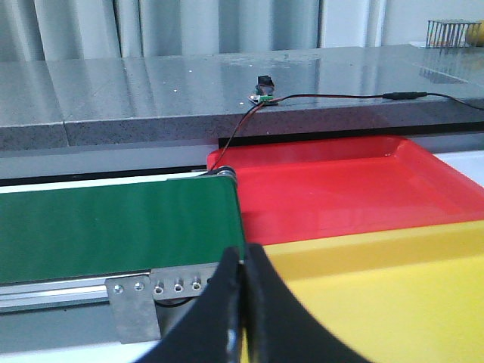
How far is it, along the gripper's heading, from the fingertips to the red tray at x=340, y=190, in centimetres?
39
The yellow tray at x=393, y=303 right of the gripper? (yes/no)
yes
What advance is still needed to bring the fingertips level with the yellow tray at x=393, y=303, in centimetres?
18
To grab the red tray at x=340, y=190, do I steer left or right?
right
